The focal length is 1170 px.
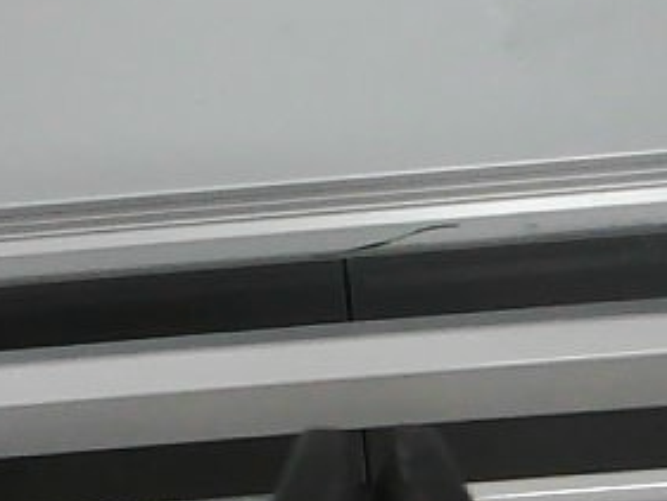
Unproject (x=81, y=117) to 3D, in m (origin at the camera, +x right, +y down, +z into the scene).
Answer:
(-0.049, -0.026, 0.228)

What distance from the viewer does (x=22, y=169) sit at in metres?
0.23

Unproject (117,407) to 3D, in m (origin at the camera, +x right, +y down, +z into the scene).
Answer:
(-0.049, 0.035, 0.268)

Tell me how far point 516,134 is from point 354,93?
3.4 cm

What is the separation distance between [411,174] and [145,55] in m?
0.06

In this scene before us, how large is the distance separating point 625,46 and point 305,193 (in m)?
0.07

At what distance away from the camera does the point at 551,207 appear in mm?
233

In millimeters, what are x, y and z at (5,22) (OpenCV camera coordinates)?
(-60, -42, 216)

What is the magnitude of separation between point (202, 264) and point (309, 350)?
3.4 cm

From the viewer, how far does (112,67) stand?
22.2 centimetres

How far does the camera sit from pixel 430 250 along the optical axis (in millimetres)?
242

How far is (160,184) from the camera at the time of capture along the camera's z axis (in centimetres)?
23.6

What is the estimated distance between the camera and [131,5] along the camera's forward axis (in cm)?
21.4

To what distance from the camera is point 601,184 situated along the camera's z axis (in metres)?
0.23

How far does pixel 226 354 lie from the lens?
0.26m

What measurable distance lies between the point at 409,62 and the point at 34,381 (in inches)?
4.51

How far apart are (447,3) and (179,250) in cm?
7.3

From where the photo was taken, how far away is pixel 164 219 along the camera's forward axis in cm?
23.6
